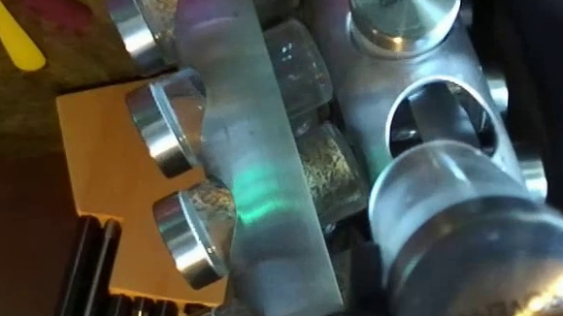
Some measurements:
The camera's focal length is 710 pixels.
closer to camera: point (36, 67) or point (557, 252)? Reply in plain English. It looks like point (557, 252) is nearer.
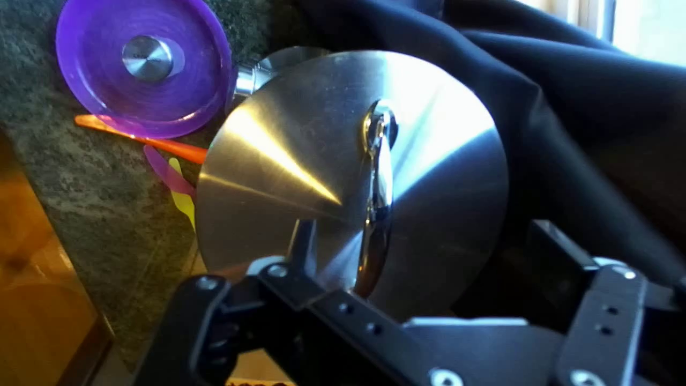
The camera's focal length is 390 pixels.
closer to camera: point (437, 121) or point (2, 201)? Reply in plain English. It looks like point (437, 121) is nearer.
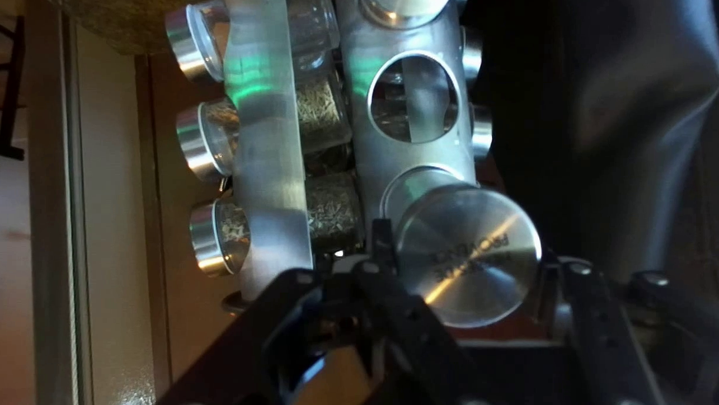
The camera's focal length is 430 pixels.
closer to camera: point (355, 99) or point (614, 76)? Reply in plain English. It looks like point (355, 99) is nearer.
